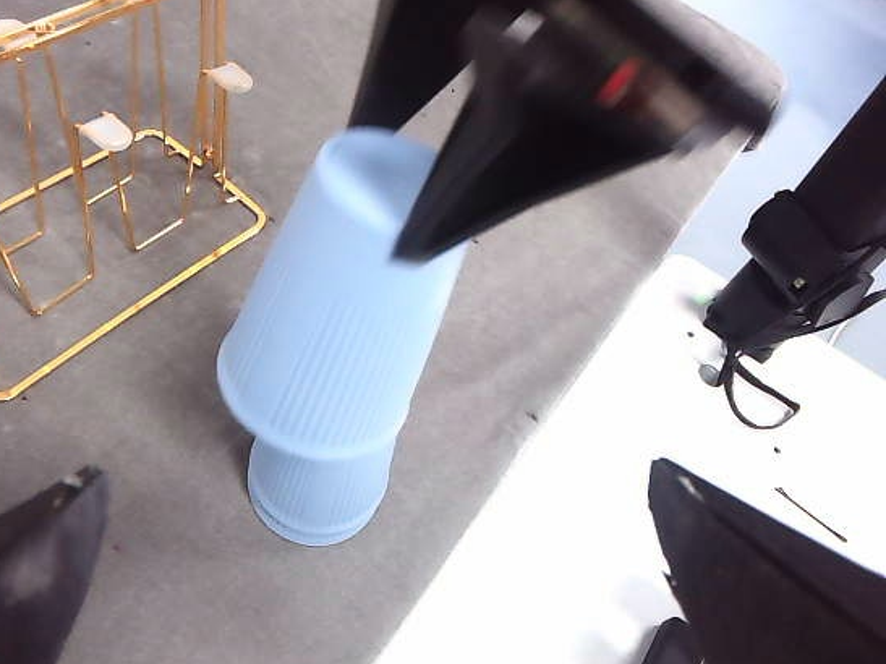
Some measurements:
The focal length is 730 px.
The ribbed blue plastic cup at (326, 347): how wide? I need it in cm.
7.7 centimeters wide.
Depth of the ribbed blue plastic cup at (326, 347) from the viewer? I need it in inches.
It's about 10.9 inches away.
